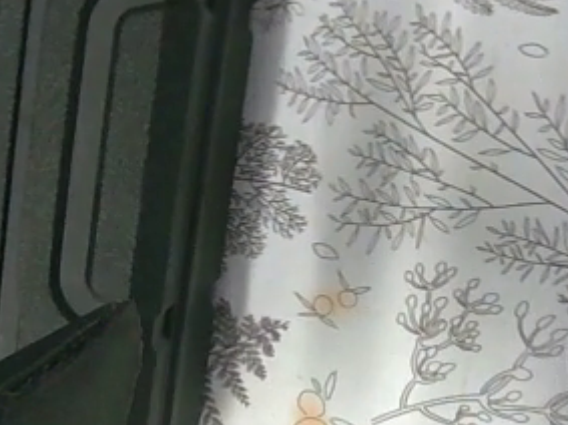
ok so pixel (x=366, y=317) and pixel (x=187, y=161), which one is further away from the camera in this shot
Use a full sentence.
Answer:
Of pixel (x=366, y=317) and pixel (x=187, y=161), the more remote from the camera is pixel (x=366, y=317).
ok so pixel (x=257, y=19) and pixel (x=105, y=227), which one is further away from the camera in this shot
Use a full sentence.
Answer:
Of pixel (x=257, y=19) and pixel (x=105, y=227), the more remote from the camera is pixel (x=257, y=19).
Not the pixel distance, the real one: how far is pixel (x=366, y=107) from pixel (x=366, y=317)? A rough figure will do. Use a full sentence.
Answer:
The segment joining pixel (x=366, y=107) and pixel (x=366, y=317) has a length of 3 inches.
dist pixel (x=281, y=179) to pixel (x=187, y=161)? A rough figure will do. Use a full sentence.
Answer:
The distance separating pixel (x=281, y=179) and pixel (x=187, y=161) is roughly 2 inches.
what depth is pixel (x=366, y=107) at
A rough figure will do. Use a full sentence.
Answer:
From where the picture was taken, pixel (x=366, y=107) is about 10 inches away.
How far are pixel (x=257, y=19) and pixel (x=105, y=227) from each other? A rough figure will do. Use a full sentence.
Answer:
From pixel (x=257, y=19) to pixel (x=105, y=227) it is 4 inches.
